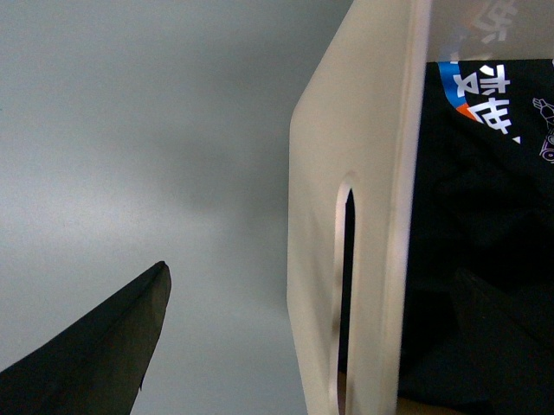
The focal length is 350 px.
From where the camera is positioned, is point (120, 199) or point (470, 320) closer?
point (470, 320)

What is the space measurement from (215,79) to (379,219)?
0.239 meters

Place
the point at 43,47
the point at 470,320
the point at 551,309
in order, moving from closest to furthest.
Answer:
the point at 470,320 → the point at 551,309 → the point at 43,47

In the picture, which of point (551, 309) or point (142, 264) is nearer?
point (551, 309)

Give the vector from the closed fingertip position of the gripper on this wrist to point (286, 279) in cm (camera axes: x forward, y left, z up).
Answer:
(18.7, 0.2, -3.8)

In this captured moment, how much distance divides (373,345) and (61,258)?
278 millimetres

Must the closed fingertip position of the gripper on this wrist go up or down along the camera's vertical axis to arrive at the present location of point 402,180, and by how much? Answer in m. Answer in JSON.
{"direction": "up", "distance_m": 0.024}

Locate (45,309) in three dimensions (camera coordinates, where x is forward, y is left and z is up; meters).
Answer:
(0.273, 0.184, -0.077)

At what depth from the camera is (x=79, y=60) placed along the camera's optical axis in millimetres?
259

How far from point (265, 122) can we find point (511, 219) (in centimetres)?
18.6

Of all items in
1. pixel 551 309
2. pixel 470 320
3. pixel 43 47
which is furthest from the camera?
pixel 43 47

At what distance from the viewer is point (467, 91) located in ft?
0.821

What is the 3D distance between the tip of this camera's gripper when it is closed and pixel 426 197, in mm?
175

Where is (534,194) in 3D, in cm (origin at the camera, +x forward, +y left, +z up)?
(23.8, -17.9, 1.2)

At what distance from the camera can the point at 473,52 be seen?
0.225 meters

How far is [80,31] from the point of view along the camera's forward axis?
25.7 cm

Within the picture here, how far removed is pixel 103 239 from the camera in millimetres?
272

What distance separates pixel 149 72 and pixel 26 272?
0.605 ft

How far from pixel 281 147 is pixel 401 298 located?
0.228 metres

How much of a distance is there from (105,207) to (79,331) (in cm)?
22.3

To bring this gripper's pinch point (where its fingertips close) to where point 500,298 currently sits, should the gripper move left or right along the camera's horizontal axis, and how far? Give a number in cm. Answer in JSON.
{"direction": "right", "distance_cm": 4.4}

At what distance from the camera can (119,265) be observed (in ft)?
0.904

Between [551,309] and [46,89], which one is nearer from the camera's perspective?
[551,309]

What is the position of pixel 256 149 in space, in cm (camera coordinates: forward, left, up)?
(27.7, 1.6, 5.1)

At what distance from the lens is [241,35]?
0.268 meters

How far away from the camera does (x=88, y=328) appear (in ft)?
0.233

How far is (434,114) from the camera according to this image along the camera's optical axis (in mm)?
235
